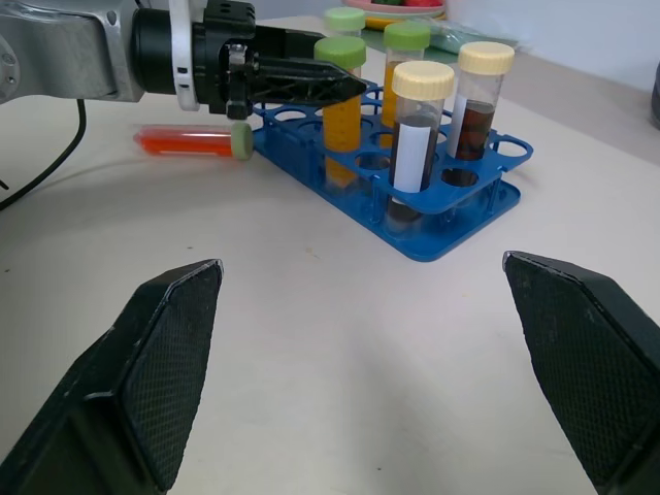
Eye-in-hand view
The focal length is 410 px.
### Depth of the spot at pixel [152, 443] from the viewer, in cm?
~6.3 cm

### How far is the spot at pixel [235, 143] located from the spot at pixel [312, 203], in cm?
~9.4 cm

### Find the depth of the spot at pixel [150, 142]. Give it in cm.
~36.4 cm

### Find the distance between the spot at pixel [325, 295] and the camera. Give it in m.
~0.259 m

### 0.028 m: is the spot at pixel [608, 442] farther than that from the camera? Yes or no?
yes

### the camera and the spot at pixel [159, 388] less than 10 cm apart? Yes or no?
yes

